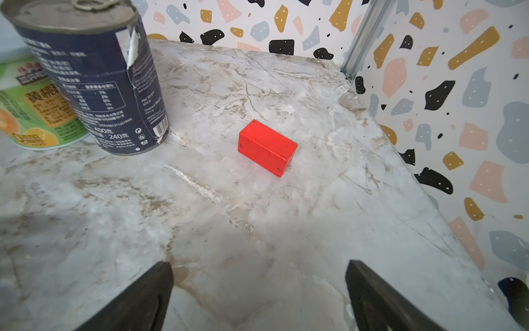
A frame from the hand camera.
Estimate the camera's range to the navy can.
Along the camera's viewing axis, the navy can is 11.8 cm out.

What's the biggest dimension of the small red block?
Lengthwise, the small red block comes in at around 6.0 cm.

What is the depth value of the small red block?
The small red block appears at a camera distance of 19.0 cm.

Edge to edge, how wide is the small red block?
A gripper closing on the small red block needs an opening of about 3.8 cm.

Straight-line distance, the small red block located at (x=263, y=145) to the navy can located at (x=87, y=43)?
A straight line from the small red block located at (x=263, y=145) to the navy can located at (x=87, y=43) would be 14.5 cm long.

